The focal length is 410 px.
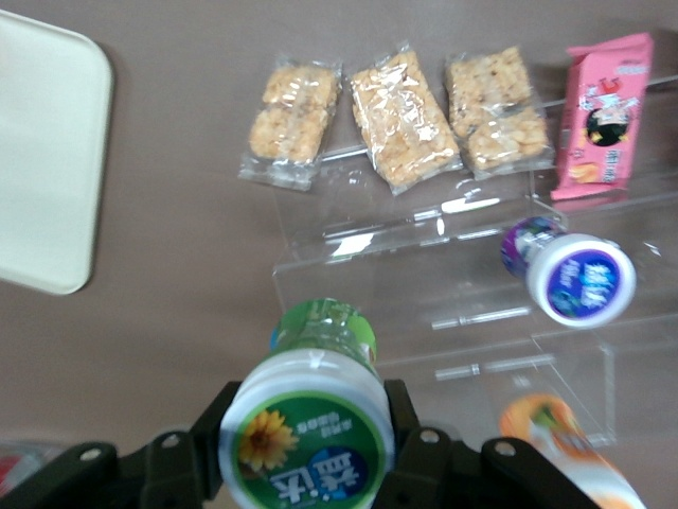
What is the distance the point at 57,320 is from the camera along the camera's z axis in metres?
0.464

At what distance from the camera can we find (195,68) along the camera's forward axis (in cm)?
38.3

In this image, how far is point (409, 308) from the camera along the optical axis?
432mm

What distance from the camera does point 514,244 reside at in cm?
29.5

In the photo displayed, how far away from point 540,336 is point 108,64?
0.511 metres

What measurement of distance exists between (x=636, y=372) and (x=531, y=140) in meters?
0.292

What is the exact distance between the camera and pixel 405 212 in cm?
40.5

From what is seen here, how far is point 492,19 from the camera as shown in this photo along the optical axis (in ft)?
1.166

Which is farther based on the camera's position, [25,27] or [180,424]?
[180,424]

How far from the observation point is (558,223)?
0.964ft

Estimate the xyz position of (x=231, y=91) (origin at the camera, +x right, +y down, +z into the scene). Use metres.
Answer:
(-0.107, -0.155, 0.386)

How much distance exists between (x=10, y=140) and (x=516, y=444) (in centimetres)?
51.9

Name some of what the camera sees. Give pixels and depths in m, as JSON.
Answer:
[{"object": "green gum", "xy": [307, 420], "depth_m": 0.116}, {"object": "tray", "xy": [48, 148], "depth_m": 0.410}]

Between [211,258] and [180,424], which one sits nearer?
[211,258]

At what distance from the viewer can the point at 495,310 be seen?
0.425 m

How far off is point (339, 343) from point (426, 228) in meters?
0.282

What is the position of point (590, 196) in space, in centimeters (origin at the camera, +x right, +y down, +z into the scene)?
(20.5, -4.9, 33.6)

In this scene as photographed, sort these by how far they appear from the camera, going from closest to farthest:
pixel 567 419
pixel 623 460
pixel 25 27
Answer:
pixel 567 419 < pixel 25 27 < pixel 623 460
